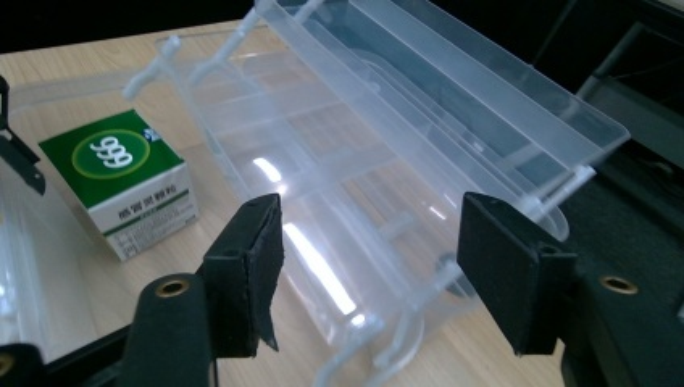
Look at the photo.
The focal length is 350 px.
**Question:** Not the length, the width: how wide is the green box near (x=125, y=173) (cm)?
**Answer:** 7.5cm

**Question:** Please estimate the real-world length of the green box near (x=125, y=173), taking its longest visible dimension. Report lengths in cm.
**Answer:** 11.1cm

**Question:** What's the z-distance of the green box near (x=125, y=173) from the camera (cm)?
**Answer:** 26.4cm

